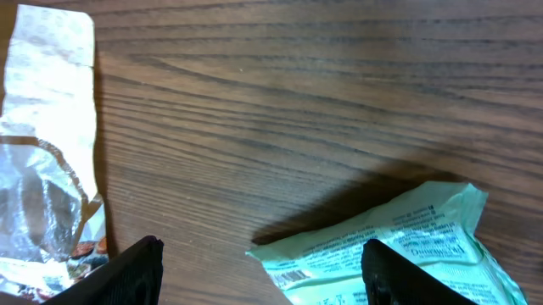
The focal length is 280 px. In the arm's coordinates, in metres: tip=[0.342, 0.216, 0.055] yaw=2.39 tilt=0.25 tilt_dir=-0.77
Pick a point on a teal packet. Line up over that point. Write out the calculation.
Teal packet: at (422, 224)
Spot straight below the gripper: (297, 171)
Gap right in the picture ≈ 0.057 m
Gap up in the picture ≈ -0.003 m
Picture right, in the arm's axes = (cos(yaw), sin(yaw)) = (cos(2.39), sin(2.39)) = (-0.731, 0.683)
Picture up, in the arm's axes = (-sin(yaw), cos(yaw)) = (-0.683, -0.731)
Move = gap right · picture right + gap up · picture up = 0.057 · (-0.731, 0.683) + (-0.003) · (-0.683, -0.731) = (-0.040, 0.041) m
Target = tip + move = (0.342, 0.216) + (-0.040, 0.041) = (0.302, 0.257) m
Distance to move = √((-0.040)² + 0.041²) = 0.057 m
Already lined up (within 0.02 m)? 0.057 ≥ 0.02, so no
